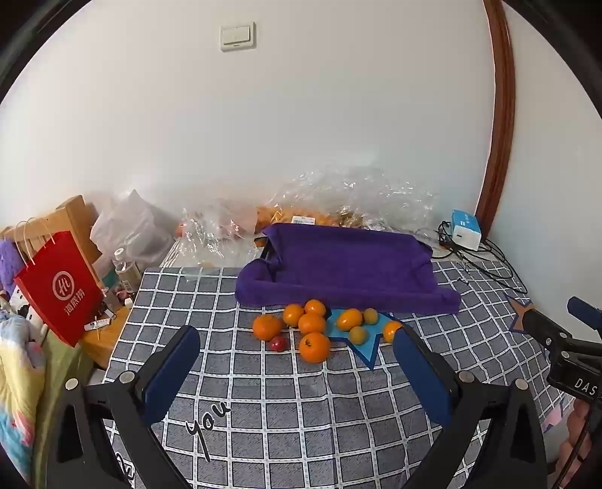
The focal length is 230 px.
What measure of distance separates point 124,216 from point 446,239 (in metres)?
0.845

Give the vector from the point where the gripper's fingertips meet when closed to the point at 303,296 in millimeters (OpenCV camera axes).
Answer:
(9, 20, 230)

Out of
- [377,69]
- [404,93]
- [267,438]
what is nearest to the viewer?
[267,438]

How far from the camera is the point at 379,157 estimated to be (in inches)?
21.93

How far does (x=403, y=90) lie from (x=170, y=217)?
0.784m

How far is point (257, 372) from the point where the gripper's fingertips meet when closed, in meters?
0.190

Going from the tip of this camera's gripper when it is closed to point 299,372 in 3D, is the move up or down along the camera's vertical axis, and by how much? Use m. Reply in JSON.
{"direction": "down", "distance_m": 0.110}

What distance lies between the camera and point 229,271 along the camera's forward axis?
43.1cm

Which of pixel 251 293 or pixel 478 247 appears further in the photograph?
pixel 478 247

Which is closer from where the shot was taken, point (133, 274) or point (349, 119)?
point (133, 274)

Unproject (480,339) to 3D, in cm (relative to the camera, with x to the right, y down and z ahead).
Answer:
(31.8, 13.6, 29.4)

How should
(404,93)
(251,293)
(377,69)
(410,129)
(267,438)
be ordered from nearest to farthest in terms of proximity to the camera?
(267,438) → (251,293) → (377,69) → (404,93) → (410,129)

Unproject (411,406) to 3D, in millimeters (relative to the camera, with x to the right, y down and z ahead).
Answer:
(144, 184, 227)

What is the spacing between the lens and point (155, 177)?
1.876 feet

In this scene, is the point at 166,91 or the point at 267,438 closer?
the point at 267,438

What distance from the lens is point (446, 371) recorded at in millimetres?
67

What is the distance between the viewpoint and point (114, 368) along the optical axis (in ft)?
0.796

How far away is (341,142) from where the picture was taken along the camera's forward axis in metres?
0.539

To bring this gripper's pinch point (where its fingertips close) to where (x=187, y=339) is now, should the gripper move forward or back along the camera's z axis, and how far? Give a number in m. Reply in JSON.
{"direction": "back", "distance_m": 0.039}

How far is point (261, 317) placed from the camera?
32.0 centimetres

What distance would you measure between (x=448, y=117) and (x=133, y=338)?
908 millimetres

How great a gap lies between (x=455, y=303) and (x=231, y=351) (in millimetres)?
383

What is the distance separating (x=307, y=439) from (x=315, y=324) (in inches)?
6.12

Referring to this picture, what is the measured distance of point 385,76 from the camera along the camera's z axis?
16.77 inches

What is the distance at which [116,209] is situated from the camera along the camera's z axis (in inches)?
17.19

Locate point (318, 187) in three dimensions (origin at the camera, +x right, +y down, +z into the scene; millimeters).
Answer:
(52, -186, 562)

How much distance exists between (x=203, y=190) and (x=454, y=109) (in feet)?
2.577
